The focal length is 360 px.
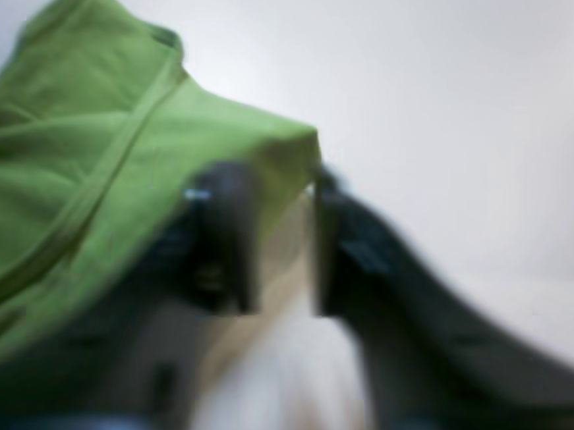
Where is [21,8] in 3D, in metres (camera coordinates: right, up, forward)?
(-0.179, 0.139, 0.237)

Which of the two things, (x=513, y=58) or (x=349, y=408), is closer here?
(x=349, y=408)

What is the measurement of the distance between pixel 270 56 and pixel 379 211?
0.122 metres

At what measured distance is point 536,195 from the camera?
8.27 inches

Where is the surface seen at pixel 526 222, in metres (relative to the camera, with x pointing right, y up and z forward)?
(0.134, -0.004, 0.205)

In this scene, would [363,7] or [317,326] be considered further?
[363,7]

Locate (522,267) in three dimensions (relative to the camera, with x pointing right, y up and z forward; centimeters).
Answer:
(12.7, -2.9, 19.7)

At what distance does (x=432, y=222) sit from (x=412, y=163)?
0.037 meters

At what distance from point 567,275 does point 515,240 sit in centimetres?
3.2

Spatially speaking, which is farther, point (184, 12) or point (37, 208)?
point (184, 12)

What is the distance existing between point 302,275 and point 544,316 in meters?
0.128

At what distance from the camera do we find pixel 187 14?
240 mm

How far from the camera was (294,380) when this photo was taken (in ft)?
0.579

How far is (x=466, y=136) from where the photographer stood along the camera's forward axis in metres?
0.220

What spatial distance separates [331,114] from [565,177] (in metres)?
0.143

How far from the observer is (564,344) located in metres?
0.185

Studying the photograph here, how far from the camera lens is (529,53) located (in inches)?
9.49

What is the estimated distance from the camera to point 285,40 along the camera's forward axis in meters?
0.237

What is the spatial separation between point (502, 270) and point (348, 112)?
0.124m

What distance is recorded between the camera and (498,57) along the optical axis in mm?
239

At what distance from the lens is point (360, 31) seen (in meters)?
0.241
